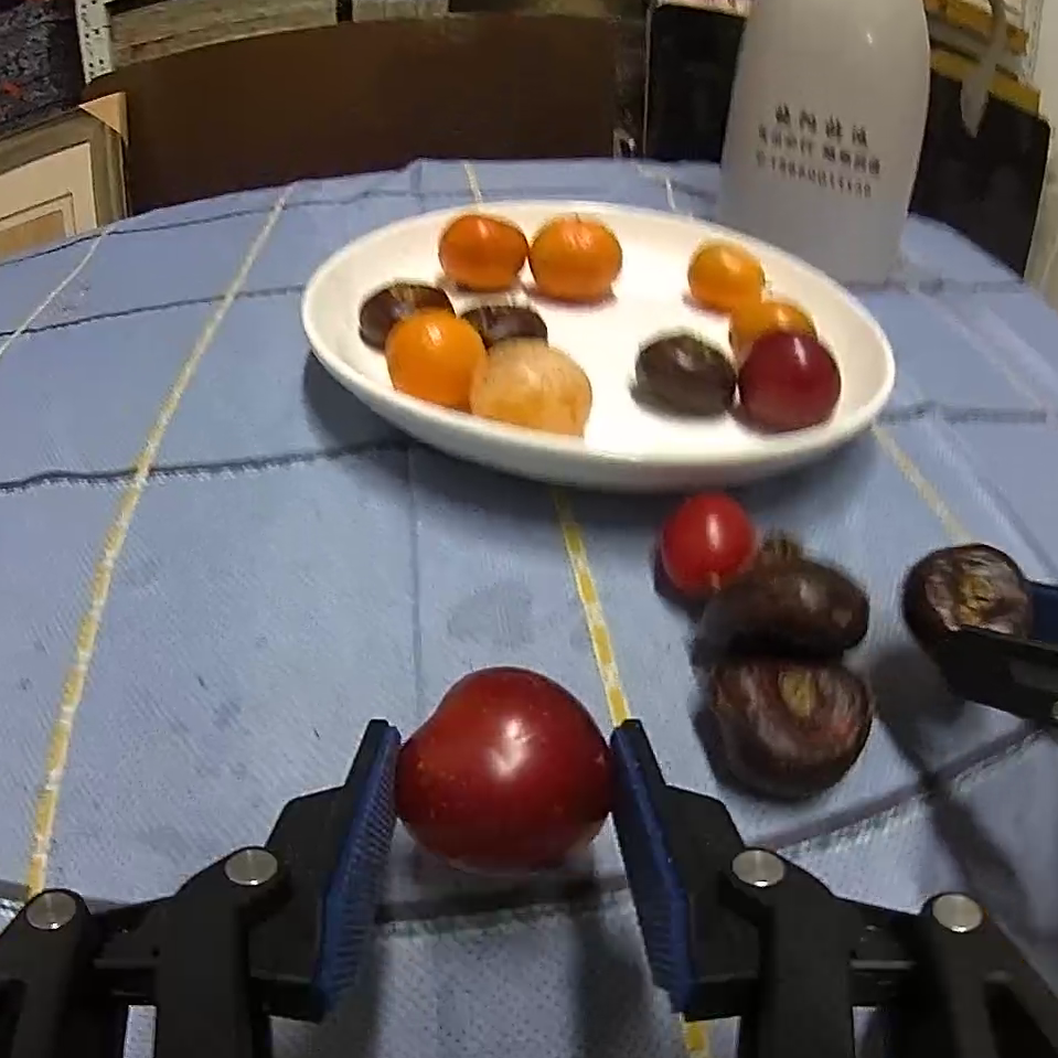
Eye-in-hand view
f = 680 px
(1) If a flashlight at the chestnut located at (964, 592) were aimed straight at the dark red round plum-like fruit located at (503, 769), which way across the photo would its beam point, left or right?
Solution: Left
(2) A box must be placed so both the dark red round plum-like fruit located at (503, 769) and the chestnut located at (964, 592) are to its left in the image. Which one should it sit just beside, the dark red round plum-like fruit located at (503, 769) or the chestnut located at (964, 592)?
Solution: The chestnut
